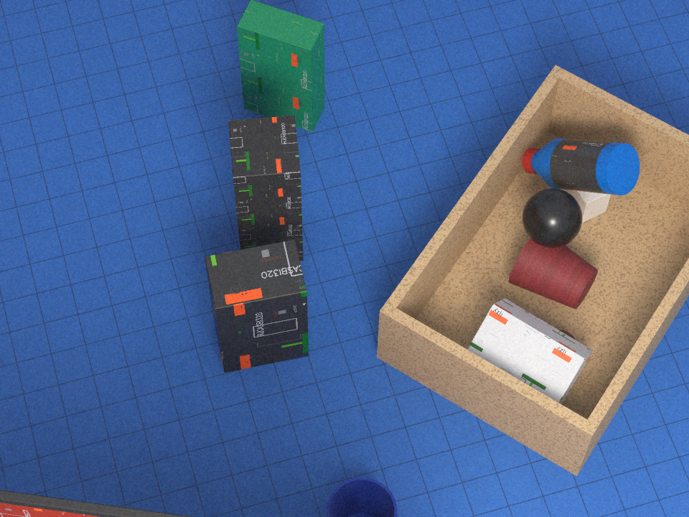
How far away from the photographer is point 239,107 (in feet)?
6.60

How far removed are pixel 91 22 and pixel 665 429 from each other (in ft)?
2.86

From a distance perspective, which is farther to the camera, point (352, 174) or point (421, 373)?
point (352, 174)

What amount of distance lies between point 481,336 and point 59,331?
48.4cm

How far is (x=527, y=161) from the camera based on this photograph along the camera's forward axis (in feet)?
6.26

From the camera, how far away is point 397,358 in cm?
182.4

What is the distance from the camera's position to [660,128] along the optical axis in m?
1.86

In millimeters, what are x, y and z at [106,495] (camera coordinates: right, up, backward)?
(-259, -257, -1777)

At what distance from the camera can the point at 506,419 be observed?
178.1 centimetres

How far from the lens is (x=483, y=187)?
183.1 centimetres

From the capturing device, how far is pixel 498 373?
1717 millimetres

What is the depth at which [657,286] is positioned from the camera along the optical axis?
6.225 feet

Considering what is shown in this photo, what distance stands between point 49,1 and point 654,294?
2.772ft

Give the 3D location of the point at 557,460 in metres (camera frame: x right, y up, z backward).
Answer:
(0.233, -0.221, -1.789)

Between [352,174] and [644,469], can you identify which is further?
[352,174]

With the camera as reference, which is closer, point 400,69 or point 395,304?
point 395,304

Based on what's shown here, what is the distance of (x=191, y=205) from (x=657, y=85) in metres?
0.60
